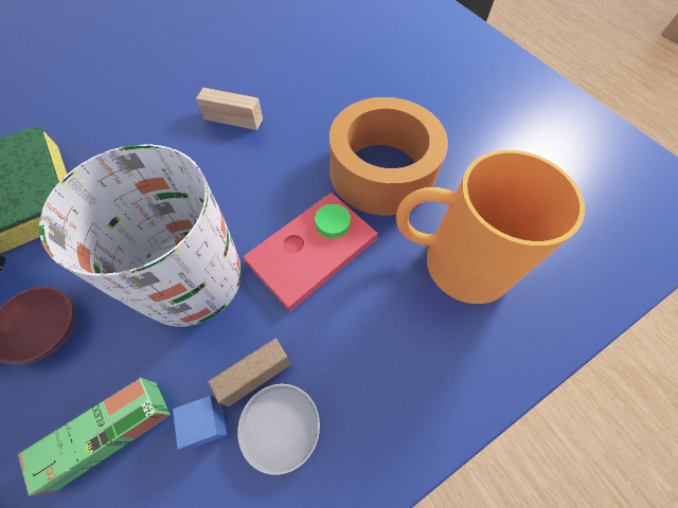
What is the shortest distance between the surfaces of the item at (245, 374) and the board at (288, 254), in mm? 30 mm
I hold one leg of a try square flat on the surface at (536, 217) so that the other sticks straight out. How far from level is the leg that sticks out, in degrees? 0 deg
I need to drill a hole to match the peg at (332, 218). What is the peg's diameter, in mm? 31 mm
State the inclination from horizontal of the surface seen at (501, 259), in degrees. 90 deg
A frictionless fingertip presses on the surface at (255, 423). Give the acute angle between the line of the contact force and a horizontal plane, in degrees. 90 deg
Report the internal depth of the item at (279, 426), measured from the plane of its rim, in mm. 8 mm
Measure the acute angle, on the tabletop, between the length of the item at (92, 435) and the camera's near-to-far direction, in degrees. 53 deg
